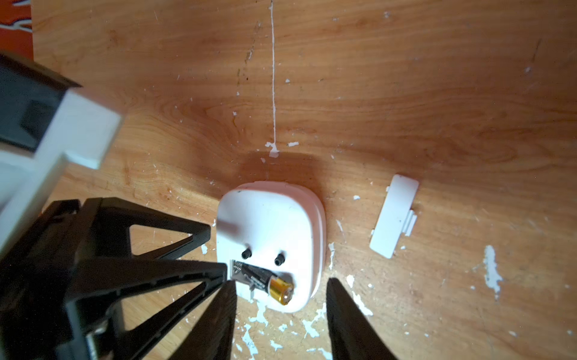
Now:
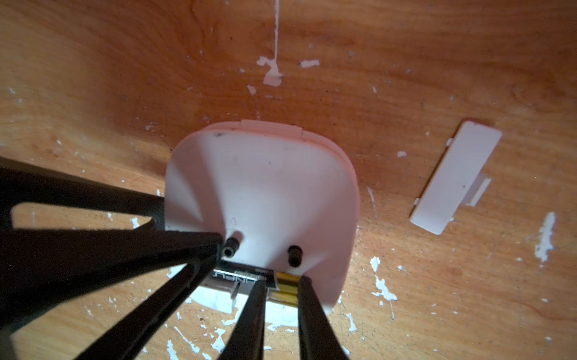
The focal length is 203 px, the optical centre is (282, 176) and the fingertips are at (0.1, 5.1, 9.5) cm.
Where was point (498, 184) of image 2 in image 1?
[434, 220]
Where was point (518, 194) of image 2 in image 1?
[454, 229]
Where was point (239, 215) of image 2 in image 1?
[251, 235]
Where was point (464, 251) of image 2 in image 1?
[420, 276]
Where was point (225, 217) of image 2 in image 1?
[244, 236]
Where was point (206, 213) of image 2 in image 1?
[234, 234]
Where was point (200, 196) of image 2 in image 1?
[232, 225]
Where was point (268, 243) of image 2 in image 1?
[266, 252]
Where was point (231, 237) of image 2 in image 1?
[247, 248]
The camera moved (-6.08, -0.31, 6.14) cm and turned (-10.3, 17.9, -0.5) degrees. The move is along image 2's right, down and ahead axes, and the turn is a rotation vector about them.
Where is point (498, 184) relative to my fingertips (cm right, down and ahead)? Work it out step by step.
Match in image 1: (434, 220)
Lens distortion: small
Corrected for the turn = (434, 220) rotated by (10.3, -17.9, 0.5) degrees = (349, 180)
Shift in x = 349 - 498 = -149 px
Pixels from centre = 349 - 282 = 67 px
Depth = (focal length · move right - pixels from centre · move ahead) / shift = (203 · (-6.08) - 67 · 6.14) / (-149) = (-1234.24 - 411.38) / (-149) = -1645.62 / (-149) = 11.0 cm
Right of the camera = (x - centre x) · depth / focal length = (498 - 282) · 11.0 / 203 = 11.7 cm
Down from the camera = (y - centre y) · depth / focal length = (184 - 176) · 11.0 / 203 = 0.4 cm
From the fingertips = (right, down, depth) - fingertips = (11.7, 0.4, 11.0) - (0.1, 5.1, 9.5) = (11.6, -4.7, 1.5) cm
Would closing now pinch that exact spot? no
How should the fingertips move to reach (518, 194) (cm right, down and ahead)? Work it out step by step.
Match in image 1: (454, 229)
Lens distortion: small
Corrected for the turn = (454, 229) rotated by (10.3, -17.9, 0.5) degrees = (362, 186)
Shift in x = 362 - 518 = -156 px
Pixels from centre = 362 - 282 = 80 px
Depth = (focal length · move right - pixels from centre · move ahead) / shift = (203 · (-6.08) - 80 · 6.14) / (-156) = (-1234.24 - 491.2) / (-156) = -1725.44 / (-156) = 11.1 cm
Right of the camera = (x - centre x) · depth / focal length = (518 - 282) · 11.1 / 203 = 12.9 cm
Down from the camera = (y - centre y) · depth / focal length = (194 - 176) · 11.1 / 203 = 1.0 cm
From the fingertips = (right, down, depth) - fingertips = (12.9, 1.0, 11.1) - (0.1, 5.1, 9.5) = (12.8, -4.1, 1.6) cm
Would closing now pinch that exact spot? no
